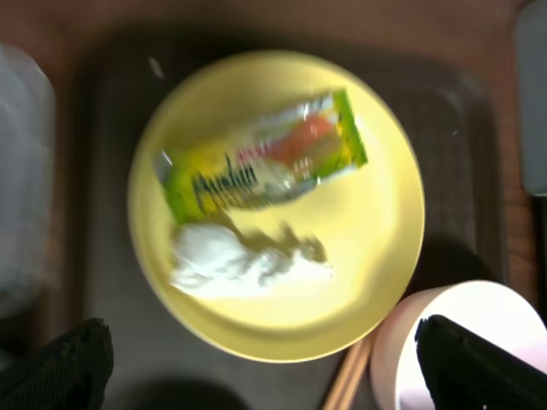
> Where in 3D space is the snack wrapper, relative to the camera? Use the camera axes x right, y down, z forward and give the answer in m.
(-0.004, -0.025, 0.230)
